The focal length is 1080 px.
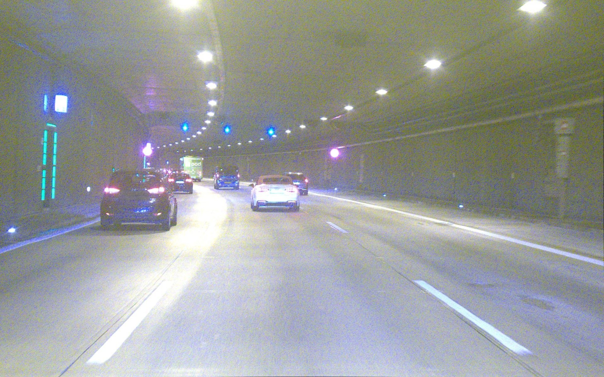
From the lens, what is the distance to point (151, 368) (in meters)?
8.45

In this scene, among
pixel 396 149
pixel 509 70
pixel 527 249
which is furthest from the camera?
pixel 396 149

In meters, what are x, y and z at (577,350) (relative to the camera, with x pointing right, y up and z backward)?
(2.42, -1.44, -9.41)

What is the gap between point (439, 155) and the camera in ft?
183

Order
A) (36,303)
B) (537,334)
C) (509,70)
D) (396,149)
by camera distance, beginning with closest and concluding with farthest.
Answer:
(537,334), (36,303), (509,70), (396,149)

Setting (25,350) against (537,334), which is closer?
(25,350)

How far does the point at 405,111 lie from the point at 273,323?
46.8 meters

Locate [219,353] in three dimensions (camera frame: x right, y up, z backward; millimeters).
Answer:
(-686, -1430, -9166)

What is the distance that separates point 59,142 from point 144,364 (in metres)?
26.8

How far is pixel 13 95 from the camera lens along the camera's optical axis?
27051 millimetres

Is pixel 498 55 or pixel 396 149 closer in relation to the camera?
pixel 498 55

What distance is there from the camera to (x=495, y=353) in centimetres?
929

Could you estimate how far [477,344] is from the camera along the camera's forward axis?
9687 mm

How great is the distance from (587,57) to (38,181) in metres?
15.7

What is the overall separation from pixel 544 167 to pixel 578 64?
7.12 meters

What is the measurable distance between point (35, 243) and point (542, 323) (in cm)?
1397

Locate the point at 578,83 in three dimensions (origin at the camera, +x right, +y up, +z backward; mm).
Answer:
(8134, 2935, -31512)

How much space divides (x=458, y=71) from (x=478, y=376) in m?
27.6

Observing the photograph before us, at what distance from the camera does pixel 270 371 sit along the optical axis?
8.32 metres

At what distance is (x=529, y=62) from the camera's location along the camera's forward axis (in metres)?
31.5

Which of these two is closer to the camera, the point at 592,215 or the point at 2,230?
the point at 2,230

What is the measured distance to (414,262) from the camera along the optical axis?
18.6 m

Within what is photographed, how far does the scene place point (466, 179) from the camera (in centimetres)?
4959
